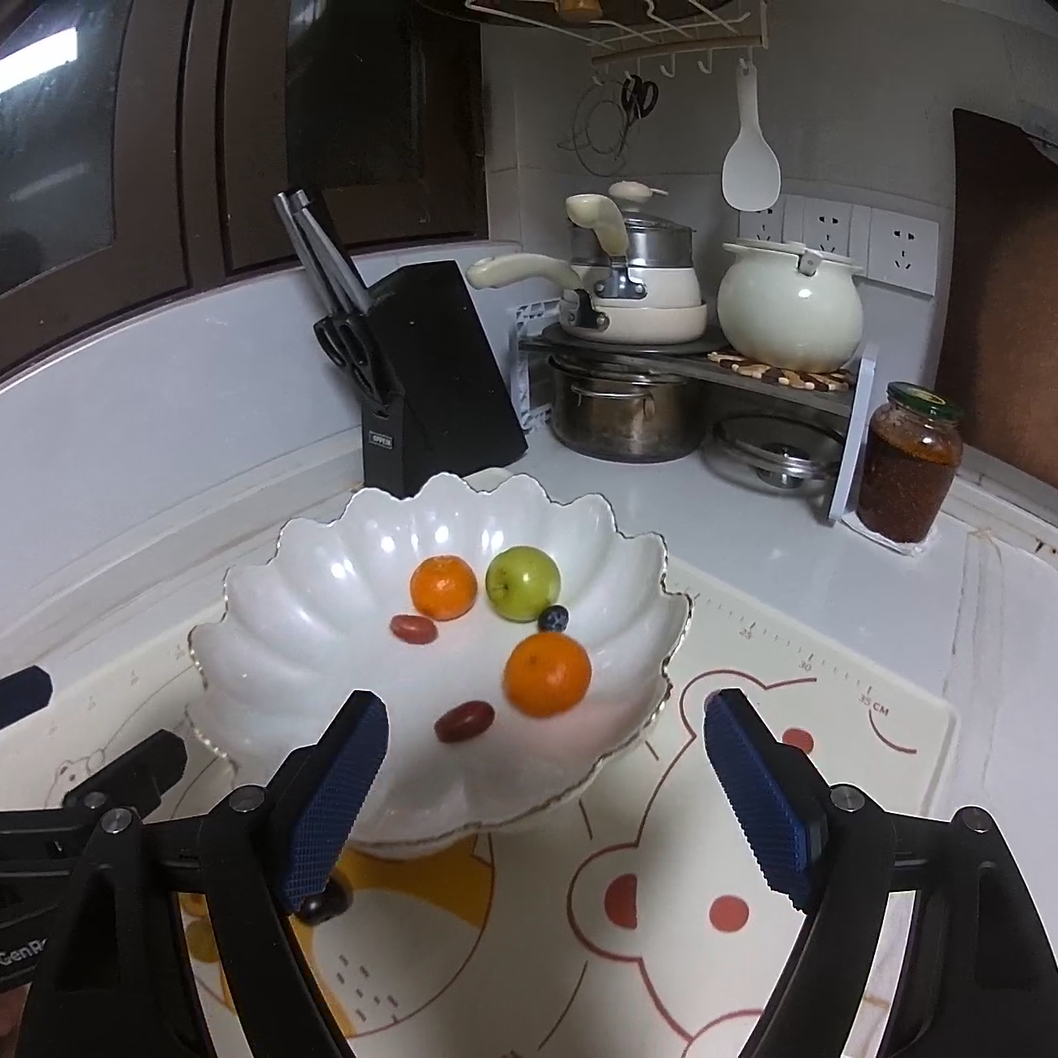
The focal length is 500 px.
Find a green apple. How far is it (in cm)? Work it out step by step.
Location: (522, 583)
Opposite edges: (485, 584), (561, 584)
Apparent size = 561 - 485 = 76 px
True size ≈ 4.9 cm
Depth = focal length * true size / apparent size = 500 * 4.9 / 76 = 32.2 cm
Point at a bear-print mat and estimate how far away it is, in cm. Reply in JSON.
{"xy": [877, 771], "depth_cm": 22.6}
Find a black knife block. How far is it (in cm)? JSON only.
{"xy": [441, 391], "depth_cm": 44.4}
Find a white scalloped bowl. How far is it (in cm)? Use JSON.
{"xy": [295, 636], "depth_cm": 30.8}
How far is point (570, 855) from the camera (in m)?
0.211
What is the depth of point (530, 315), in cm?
55.1
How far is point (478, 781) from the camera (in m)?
0.236
